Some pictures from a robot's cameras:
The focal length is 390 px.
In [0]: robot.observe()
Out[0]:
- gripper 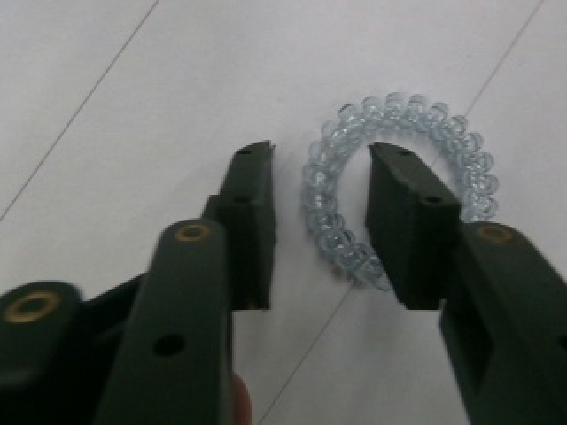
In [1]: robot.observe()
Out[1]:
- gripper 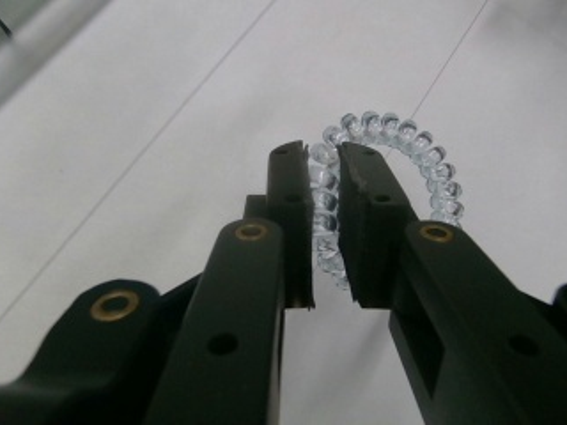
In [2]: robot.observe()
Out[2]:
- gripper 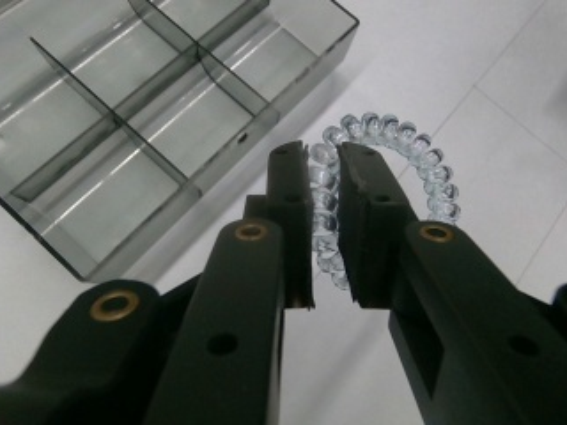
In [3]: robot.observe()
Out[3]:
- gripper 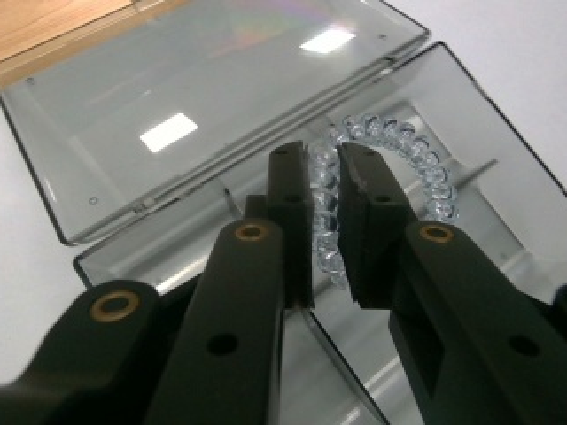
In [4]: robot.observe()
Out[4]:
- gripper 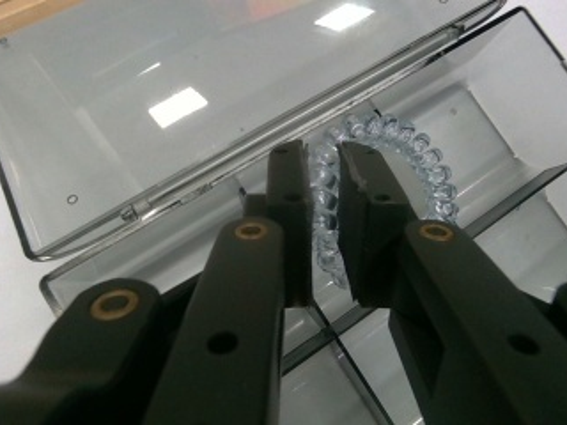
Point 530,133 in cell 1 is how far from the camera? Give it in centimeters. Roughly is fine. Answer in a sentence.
Point 530,133 in cell 1 appears at a camera distance of 20 centimetres.

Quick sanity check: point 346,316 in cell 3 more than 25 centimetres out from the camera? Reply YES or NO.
NO.

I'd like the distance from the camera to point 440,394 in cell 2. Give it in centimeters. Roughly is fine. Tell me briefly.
The scene depth at point 440,394 in cell 2 is 7 centimetres.

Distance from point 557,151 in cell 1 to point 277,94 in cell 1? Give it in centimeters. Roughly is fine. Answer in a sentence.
A string stretched from point 277,94 in cell 1 to point 557,151 in cell 1 would measure 15 centimetres.

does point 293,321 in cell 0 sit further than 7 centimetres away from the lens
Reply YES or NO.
YES.

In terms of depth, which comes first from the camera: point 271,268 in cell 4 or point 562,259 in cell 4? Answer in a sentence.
Weighing point 271,268 in cell 4 against point 562,259 in cell 4 for camera distance, the nearer is point 271,268 in cell 4.

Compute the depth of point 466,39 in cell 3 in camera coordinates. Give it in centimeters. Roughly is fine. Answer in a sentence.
The distance between the camera and point 466,39 in cell 3 comes out to 23 centimetres.

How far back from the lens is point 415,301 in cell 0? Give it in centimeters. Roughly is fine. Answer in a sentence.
Point 415,301 in cell 0 has a depth from the camera of 8 centimetres.

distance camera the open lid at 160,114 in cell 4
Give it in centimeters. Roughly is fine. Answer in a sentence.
The open lid at 160,114 in cell 4 is at a depth of 16 centimetres.

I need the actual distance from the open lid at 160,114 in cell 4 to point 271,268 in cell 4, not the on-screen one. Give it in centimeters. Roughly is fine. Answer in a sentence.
The Euclidean distance from the open lid at 160,114 in cell 4 to point 271,268 in cell 4 measures 11 centimetres.

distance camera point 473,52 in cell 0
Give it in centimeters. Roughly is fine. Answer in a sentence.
As far as I can tell, point 473,52 in cell 0 is 11 centimetres from the camera.

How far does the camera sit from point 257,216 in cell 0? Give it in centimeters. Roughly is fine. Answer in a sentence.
Looking through the camera, point 257,216 in cell 0 is about 8 centimetres away.

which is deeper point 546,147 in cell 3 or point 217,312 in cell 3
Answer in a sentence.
For point 546,147 in cell 3 versus point 217,312 in cell 3, the deeper object is point 546,147 in cell 3.

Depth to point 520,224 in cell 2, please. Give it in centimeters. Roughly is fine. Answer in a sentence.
Looking through the camera, point 520,224 in cell 2 is about 23 centimetres away.

